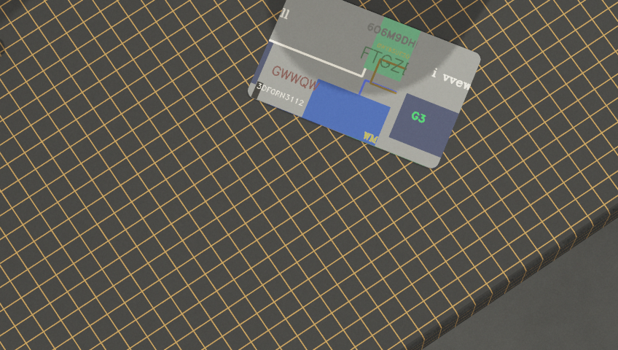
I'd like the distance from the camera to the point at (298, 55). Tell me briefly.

100 cm from the camera.

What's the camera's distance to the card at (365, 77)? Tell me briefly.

Depth: 100 cm.

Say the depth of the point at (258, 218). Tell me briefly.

Around 99 cm.

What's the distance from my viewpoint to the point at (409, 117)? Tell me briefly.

Somewhere near 100 cm.

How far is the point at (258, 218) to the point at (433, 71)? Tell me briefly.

Roughly 10 cm.

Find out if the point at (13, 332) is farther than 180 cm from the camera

nope

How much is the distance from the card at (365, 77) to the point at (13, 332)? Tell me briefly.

They're about 18 cm apart.

